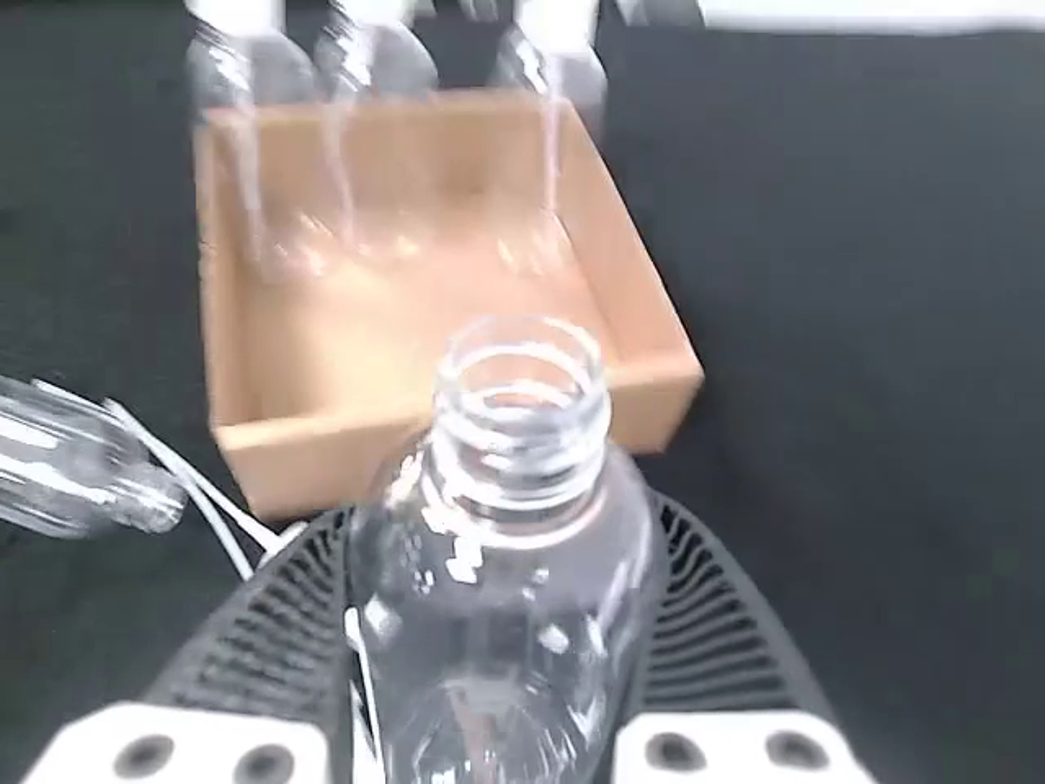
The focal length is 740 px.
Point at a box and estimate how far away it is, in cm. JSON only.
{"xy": [320, 363], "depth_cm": 28.0}
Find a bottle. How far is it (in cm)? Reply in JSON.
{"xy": [77, 477], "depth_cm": 24.9}
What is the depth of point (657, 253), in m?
0.329
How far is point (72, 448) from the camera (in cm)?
25.5
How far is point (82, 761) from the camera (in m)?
0.072
